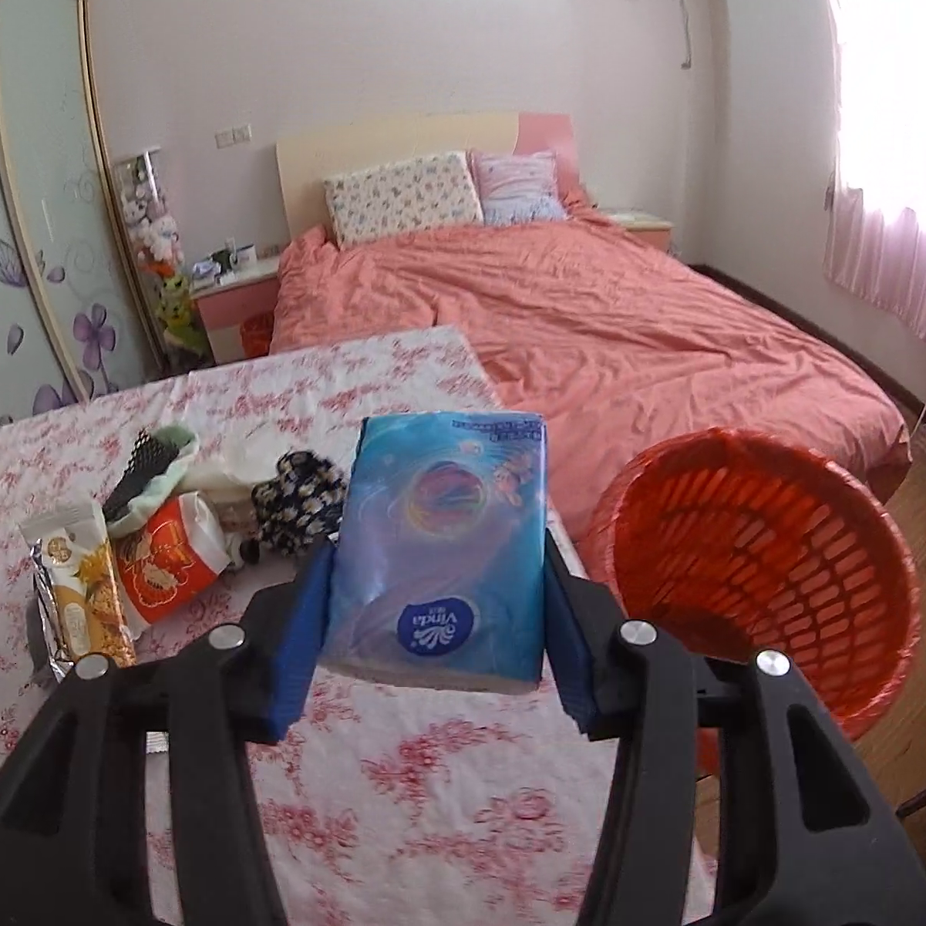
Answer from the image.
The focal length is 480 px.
Measured across, the purple-blue tissue pack at column 438, row 563 comes to 49 millimetres.
The straight-line distance between the red basket at column 742, row 542 and the purple-blue tissue pack at column 438, row 563 is 427 millimetres.
Of the red basket at column 742, row 542 and the purple-blue tissue pack at column 438, row 563, the one nearer the lens is the purple-blue tissue pack.
